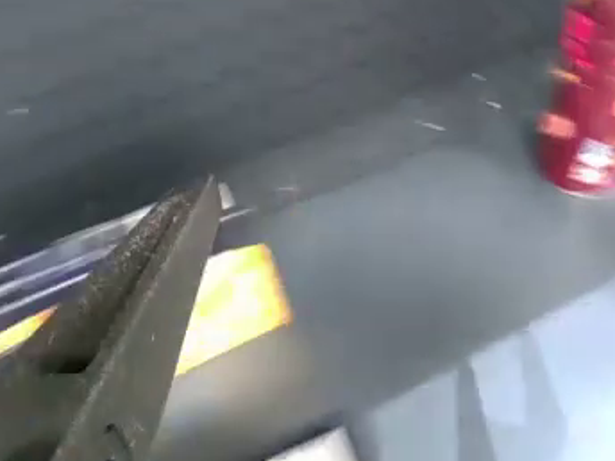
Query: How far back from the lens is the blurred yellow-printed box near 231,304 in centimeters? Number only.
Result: 33.9
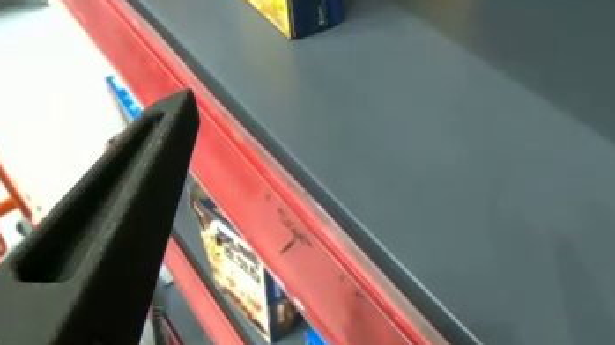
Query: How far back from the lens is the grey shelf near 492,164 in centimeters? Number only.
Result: 26.4
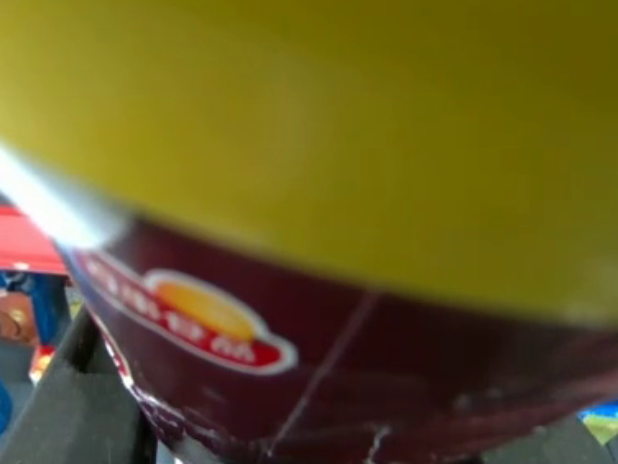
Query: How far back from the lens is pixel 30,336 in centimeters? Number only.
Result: 64.7
